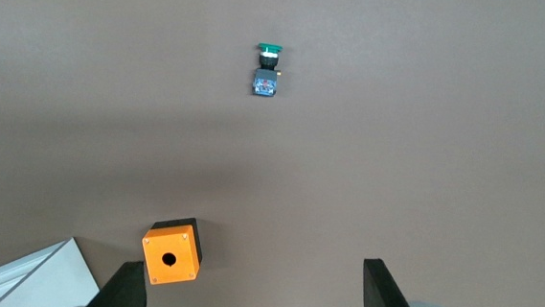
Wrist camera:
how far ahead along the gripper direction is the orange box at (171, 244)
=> 38.9 centimetres
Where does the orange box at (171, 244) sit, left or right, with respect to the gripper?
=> left
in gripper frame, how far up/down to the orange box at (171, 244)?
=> 16.0 centimetres down
